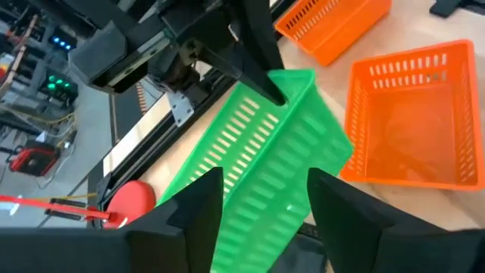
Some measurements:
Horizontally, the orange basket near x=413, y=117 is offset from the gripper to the right.
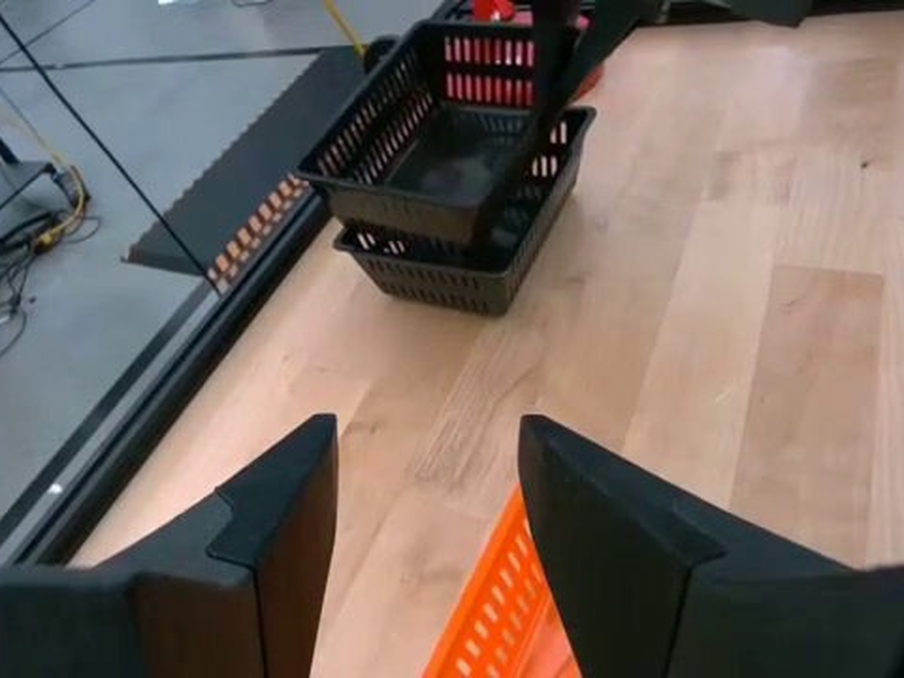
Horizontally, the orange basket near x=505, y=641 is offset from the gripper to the right.
